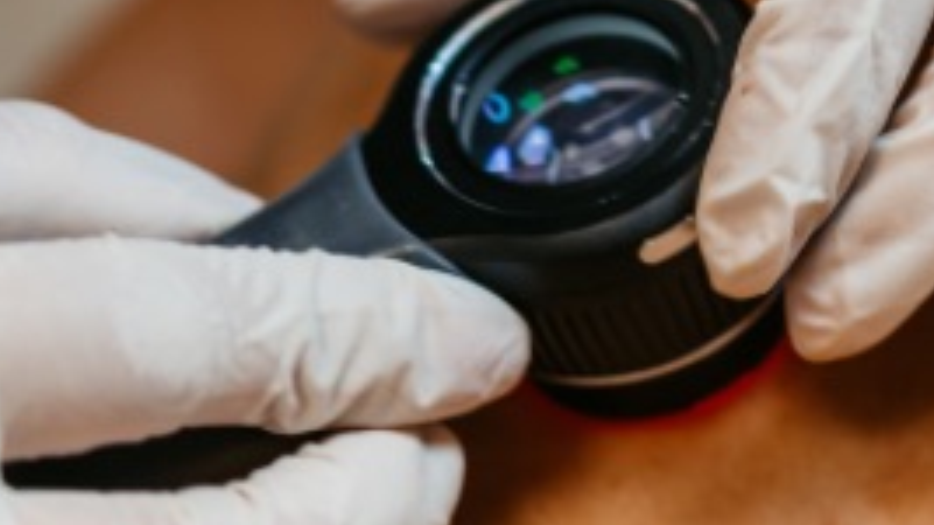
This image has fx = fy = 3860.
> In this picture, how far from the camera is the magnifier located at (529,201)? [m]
It's roughly 0.429 m from the lens.
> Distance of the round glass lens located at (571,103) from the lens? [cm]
Looks like 45.2 cm.
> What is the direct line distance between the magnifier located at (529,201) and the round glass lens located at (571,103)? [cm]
About 2.6 cm.
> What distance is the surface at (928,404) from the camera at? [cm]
44.7 cm from the camera.
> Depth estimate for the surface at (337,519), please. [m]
0.416 m.
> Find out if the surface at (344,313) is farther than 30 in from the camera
No.
